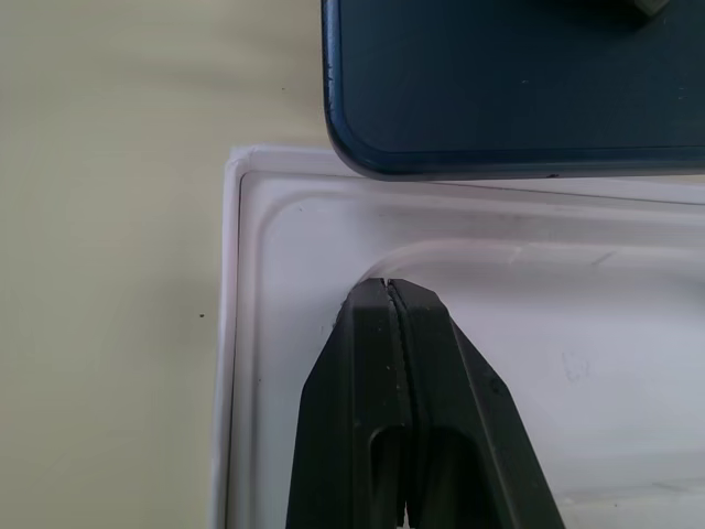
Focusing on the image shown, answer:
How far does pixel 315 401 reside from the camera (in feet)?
0.208

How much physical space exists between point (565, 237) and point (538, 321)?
0.024 metres

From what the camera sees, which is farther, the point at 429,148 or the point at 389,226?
the point at 389,226

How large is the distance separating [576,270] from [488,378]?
0.062m

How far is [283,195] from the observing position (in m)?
0.103

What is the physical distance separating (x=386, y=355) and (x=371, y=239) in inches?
1.65

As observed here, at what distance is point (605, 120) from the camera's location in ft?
0.253

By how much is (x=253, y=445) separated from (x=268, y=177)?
5.9 centimetres

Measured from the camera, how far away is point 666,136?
0.078 m

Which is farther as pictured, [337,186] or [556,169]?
[337,186]

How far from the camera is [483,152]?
74mm

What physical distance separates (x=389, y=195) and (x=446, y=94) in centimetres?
3.4

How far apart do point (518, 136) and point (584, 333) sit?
2.40 inches

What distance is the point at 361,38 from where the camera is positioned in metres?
0.076

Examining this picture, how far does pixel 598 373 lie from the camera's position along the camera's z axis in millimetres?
107

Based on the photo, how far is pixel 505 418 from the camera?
61 mm

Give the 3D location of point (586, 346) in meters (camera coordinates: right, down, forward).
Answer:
(0.060, 0.021, 0.109)

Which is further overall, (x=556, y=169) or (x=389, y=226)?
(x=389, y=226)

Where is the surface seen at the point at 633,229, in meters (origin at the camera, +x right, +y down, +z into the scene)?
(0.078, -0.009, 0.117)

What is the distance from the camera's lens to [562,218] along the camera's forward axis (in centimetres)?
11.3

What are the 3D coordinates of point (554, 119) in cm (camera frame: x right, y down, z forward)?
(3.7, -2.5, 7.6)
